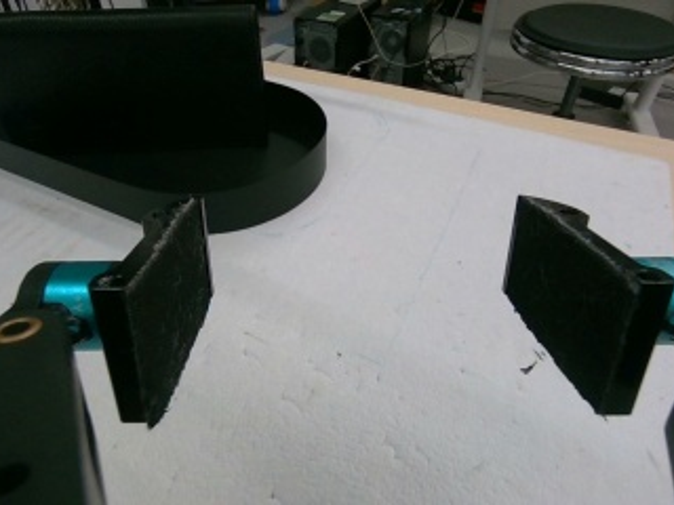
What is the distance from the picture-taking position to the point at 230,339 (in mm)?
214

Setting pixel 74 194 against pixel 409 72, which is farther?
pixel 409 72

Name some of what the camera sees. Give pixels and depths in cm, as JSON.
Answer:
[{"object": "block", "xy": [106, 81], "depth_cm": 29.7}, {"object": "tray", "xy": [224, 198], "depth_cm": 25.2}]

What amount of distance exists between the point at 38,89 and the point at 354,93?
0.245 meters

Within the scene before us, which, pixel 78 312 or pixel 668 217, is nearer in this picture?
pixel 78 312

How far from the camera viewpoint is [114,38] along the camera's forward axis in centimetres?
28.0

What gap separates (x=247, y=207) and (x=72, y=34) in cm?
15.7

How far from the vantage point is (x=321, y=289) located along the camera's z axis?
9.38 inches

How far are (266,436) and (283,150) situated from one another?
0.216 meters

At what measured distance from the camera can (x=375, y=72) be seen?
1674 millimetres

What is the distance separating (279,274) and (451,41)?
7.774 feet

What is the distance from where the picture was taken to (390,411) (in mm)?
190

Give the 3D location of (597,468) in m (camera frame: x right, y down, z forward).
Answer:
(0.098, 0.081, 0.174)

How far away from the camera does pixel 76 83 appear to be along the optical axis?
29.6cm

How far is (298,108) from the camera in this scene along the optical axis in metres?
0.347

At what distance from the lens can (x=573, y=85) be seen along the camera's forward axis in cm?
100.3

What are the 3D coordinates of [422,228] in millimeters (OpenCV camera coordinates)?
(50, -15, 275)

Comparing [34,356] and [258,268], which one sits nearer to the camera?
[34,356]
